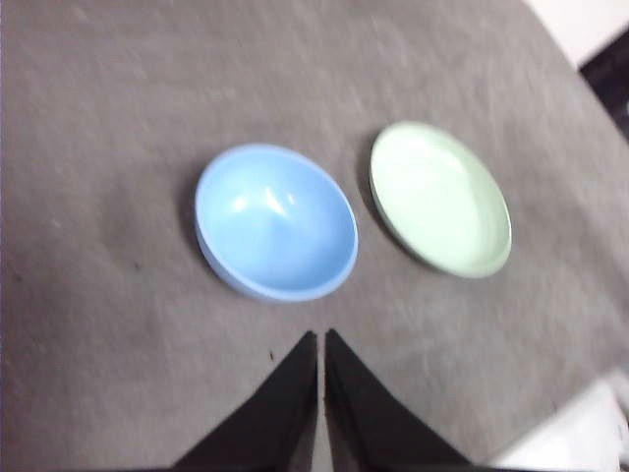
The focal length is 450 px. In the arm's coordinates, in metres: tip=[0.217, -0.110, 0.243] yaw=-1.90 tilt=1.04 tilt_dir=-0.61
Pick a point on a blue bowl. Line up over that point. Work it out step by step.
Blue bowl: pixel (278, 233)
Spot straight below the gripper: (177, 467)
Gap right in the image ~ 0.051 m
Gap up in the image ~ 0.189 m
Image right, in the arm's axes = (cos(yaw), sin(yaw)) = (cos(-1.90), sin(-1.90)) = (-0.323, -0.946)
Image up, in the arm's axes = (-sin(yaw), cos(yaw)) = (0.946, -0.323)
Move = gap right * image right + gap up * image up = 0.051 * (-0.323, -0.946) + 0.189 * (0.946, -0.323) = (0.162, -0.109) m
Goal = tip + move = (0.217, -0.110) + (0.162, -0.109) = (0.379, -0.219) m
Length of the move = sqrt(0.162**2 + (-0.109)**2) = 0.195 m
Already lined up (within 0.02 m)? 0.195 >= 0.02, so no
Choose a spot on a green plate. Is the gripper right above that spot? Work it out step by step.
Green plate: pixel (437, 197)
Spot straight below the gripper: (177, 467)
Gap right in the image ~ 0.250 m
Gap up in the image ~ 0.305 m
Image right, in the arm's axes = (cos(yaw), sin(yaw)) = (cos(-1.90), sin(-1.90)) = (-0.323, -0.946)
Image up, in the arm's axes = (-sin(yaw), cos(yaw)) = (0.946, -0.323)
Move = gap right * image right + gap up * image up = 0.250 * (-0.323, -0.946) + 0.305 * (0.946, -0.323) = (0.208, -0.335) m
Goal = tip + move = (0.217, -0.110) + (0.208, -0.335) = (0.425, -0.445) m
Length of the move = sqrt(0.208**2 + (-0.335)**2) = 0.394 m
Lined up (within 0.02 m)? 0.394 >= 0.02, so no
